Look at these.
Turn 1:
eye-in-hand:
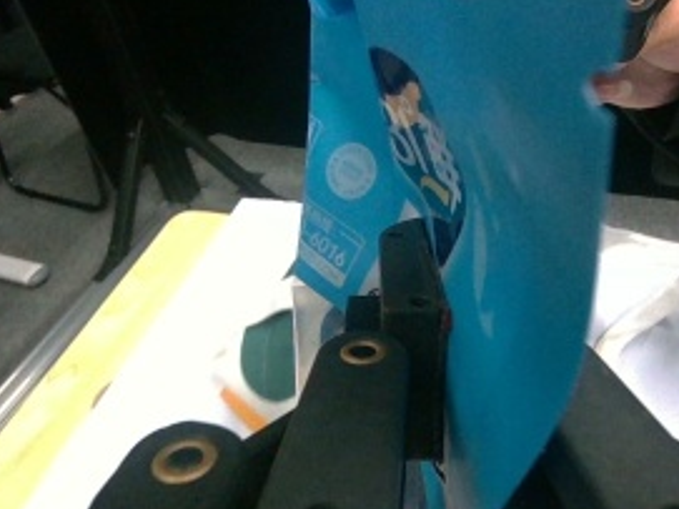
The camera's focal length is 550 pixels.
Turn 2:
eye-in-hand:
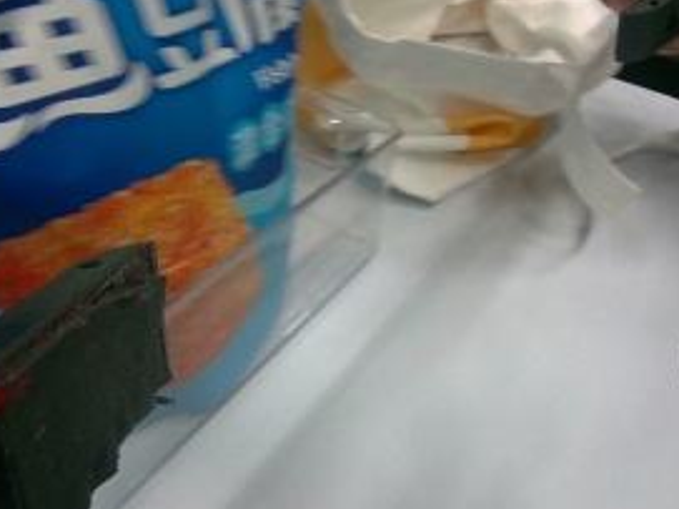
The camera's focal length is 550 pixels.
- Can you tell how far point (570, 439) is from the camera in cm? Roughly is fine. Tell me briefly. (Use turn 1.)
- 6 centimeters.
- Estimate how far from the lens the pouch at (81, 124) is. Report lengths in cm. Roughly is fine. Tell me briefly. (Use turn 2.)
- Its depth is about 14 centimeters.
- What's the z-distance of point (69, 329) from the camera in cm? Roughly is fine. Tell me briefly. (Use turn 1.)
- About 137 centimeters.
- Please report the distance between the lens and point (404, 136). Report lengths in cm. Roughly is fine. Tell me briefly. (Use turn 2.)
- 33 centimeters or so.
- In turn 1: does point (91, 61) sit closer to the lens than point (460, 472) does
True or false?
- False.
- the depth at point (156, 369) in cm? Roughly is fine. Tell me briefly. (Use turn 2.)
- 9 centimeters.
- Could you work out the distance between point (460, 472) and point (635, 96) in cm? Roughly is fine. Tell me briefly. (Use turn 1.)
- Looks like 22 centimeters.
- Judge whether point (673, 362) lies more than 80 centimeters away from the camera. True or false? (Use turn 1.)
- False.
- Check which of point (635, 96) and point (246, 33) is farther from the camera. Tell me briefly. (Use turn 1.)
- Point (246, 33) lies farther out.
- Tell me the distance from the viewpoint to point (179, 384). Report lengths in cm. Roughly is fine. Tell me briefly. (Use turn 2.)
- About 20 centimeters from the camera.
